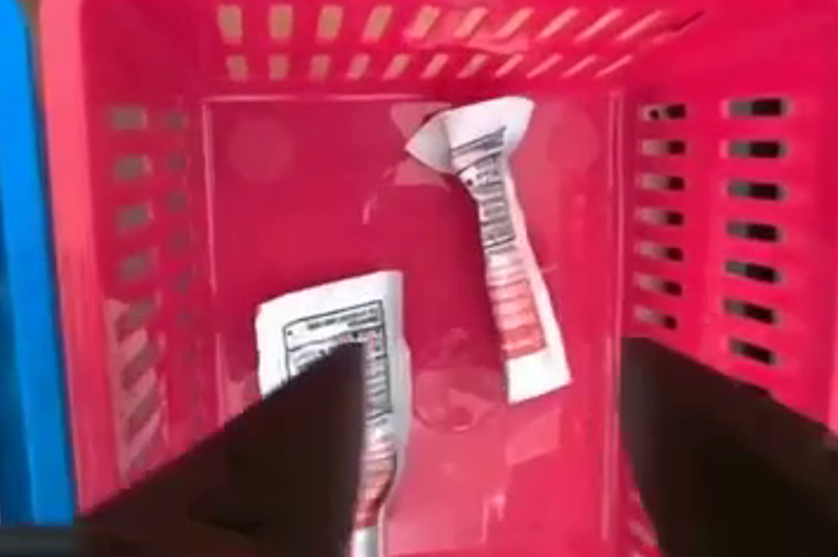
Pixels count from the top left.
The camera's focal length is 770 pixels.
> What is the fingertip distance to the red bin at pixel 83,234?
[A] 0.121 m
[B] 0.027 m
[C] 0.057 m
[C] 0.057 m
